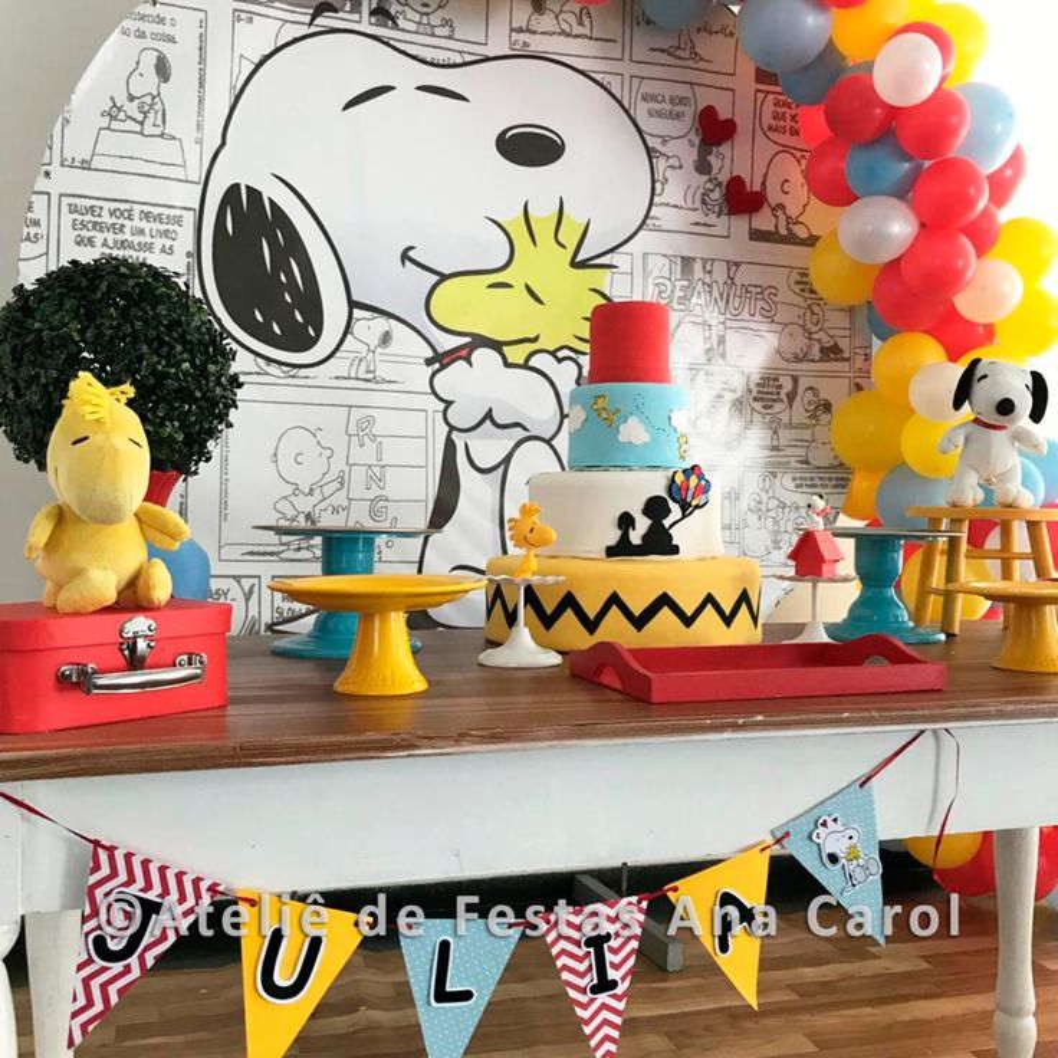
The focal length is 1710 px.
Does the teal cake stand at (334, 564) appear closer to the camera than the yellow cake stand at (378, 623) in this picture? Reply YES or NO. -> NO
Does the snoopy plush toy at (995, 431) appear closer to the camera than the red serving tray at (759, 670) in this picture? Reply YES or NO. -> NO
Does the white cake stand at (521, 634) appear closer to the camera than point (352, 844) in this picture? Reply YES or NO. -> NO
Does point (792, 814) appear closer to the camera than point (265, 557) in this picture? Reply YES or NO. -> YES
